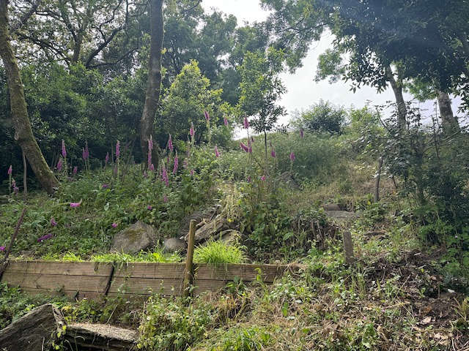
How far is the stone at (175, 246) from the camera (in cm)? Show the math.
Endpoints: (162, 246), (185, 243)
True size ≈ 30.8 cm
Size in the image = √((185 - 162)² + (246 - 243)²) = 23 px
Focal length ≈ 320 px
Distance from the camera = focal length × true size / size in the image = 320 × 30.8 / 23 = 428.5 cm
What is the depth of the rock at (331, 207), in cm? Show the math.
Endpoints: (322, 207), (340, 207)
True size ≈ 28.5 cm
Size in the image = 340 - 322 = 18 px
Distance from the camera = focal length × true size / size in the image = 320 × 28.5 / 18 = 506.7 cm
